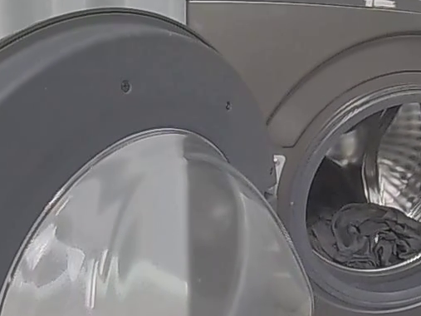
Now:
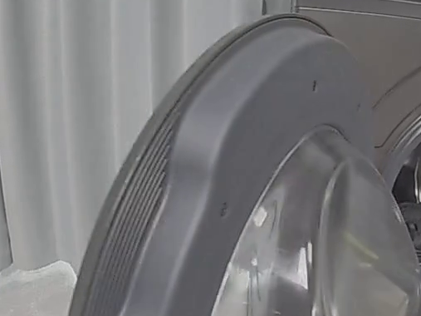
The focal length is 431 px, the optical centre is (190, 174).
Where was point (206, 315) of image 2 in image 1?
out of view
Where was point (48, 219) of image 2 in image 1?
hidden
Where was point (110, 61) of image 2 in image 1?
hidden
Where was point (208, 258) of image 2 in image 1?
out of view
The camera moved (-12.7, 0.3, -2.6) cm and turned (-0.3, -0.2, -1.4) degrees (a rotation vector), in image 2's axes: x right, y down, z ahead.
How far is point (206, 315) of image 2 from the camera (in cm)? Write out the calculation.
Match in image 1: out of view, so can't triangulate
Depth: about 24.4 cm
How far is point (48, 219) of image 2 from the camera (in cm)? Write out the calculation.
Match in image 1: hidden, so can't triangulate
Depth: about 118.3 cm
